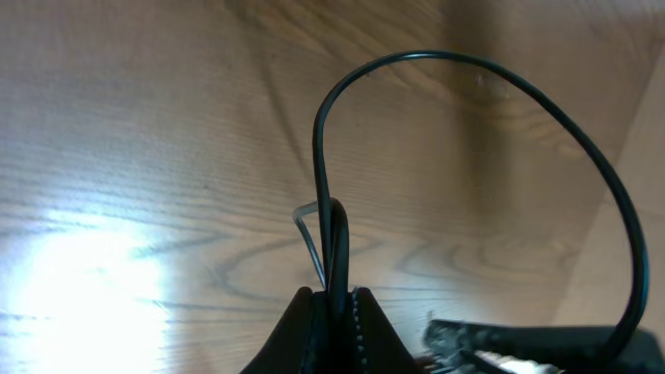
Is the separation between the point at (x=38, y=80) and the camera under 50 centimeters? -> Yes.
Who's closer to the camera, the point at (x=177, y=217) or the point at (x=491, y=275)? -> The point at (x=177, y=217).
How far off is the table located at (x=84, y=281) from whoever took this picture? A rough figure will do. -> About 26 centimeters.
Estimate the camera's range to the point at (x=174, y=71). A rough figure will do. -> About 25 centimeters.
Which is nearest the camera out of the point at (x=611, y=156) and the point at (x=357, y=85)? -> The point at (x=357, y=85).
What's the depth of the point at (x=491, y=220) in this frame? A rough figure will do. -> About 53 centimeters.
